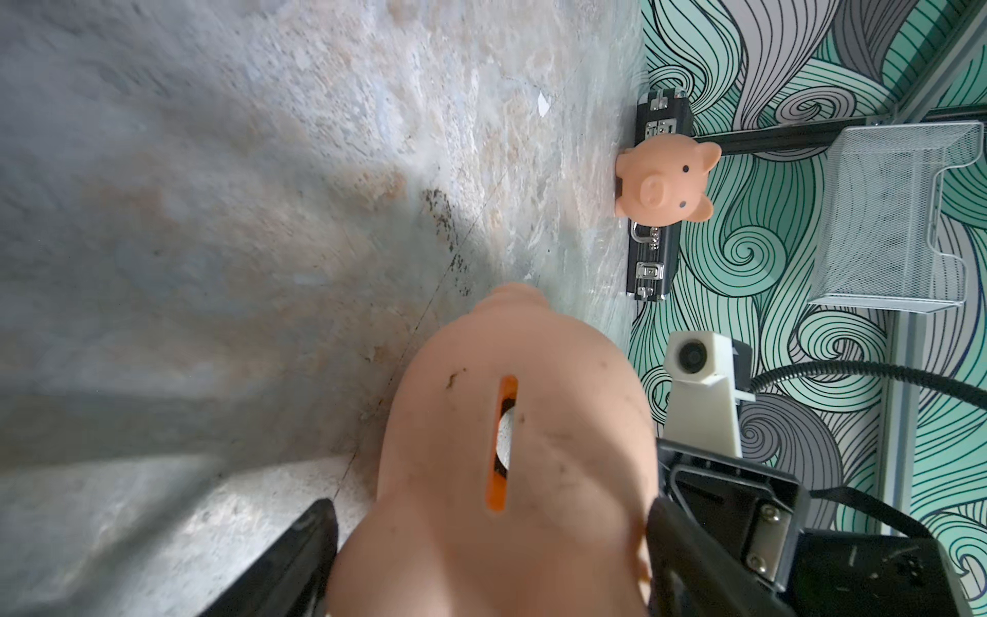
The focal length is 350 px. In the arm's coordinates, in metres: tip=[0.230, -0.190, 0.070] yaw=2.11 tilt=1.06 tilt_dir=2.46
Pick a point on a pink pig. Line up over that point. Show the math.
Pink pig: at (663, 170)
Going straight down, the gripper lands at: (486, 510)
Gap right in the picture: about 0.396 m
Gap up in the picture: about 0.156 m
Picture right, in the arm's axes = (cos(yaw), sin(yaw)) = (cos(2.11), sin(2.11)) = (-0.513, 0.858)
Picture up, in the arm's axes = (-sin(yaw), cos(yaw)) = (-0.858, -0.513)
Move = gap right * picture right + gap up * picture up = 0.396 * (-0.513, 0.858) + 0.156 * (-0.858, -0.513) = (-0.337, 0.260) m
Target = tip + move = (0.230, -0.190) + (-0.337, 0.260) = (-0.107, 0.070) m
Length of the move = sqrt((-0.337)^2 + 0.260^2) = 0.426 m
Lined up already (within 0.02 m)? 0.426 >= 0.02, so no
